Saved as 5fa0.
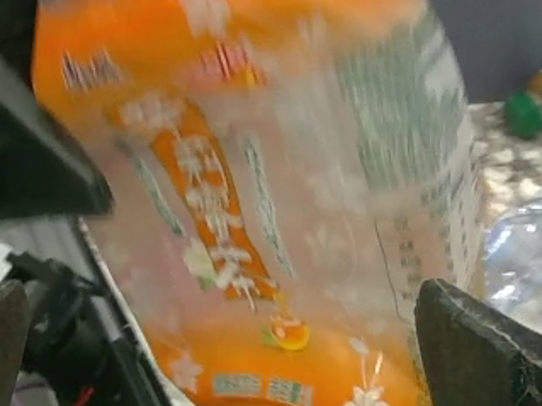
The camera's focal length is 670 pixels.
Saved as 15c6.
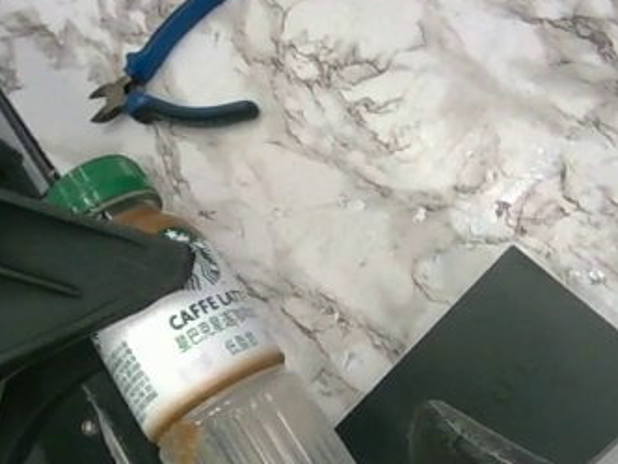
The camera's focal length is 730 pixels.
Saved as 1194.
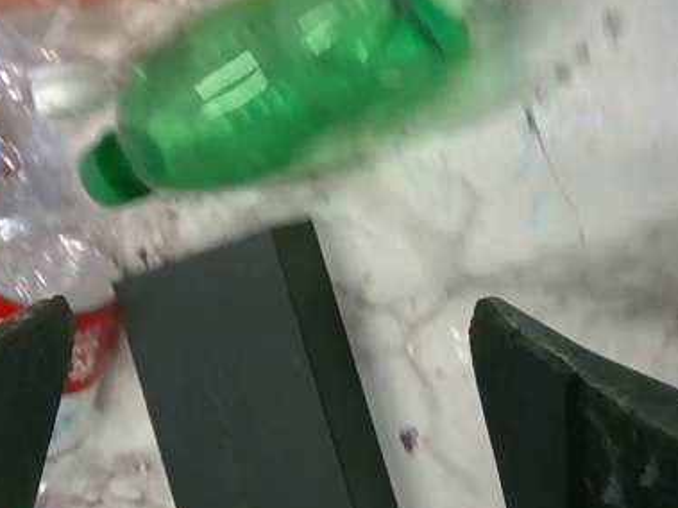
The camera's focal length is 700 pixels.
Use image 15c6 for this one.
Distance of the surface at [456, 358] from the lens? 0.379 m
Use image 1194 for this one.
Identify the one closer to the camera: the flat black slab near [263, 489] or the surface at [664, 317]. the surface at [664, 317]
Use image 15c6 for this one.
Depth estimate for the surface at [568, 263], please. 0.395 m
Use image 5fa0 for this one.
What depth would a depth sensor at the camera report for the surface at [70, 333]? 0.592 m
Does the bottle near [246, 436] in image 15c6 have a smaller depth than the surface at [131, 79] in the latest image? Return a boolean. true
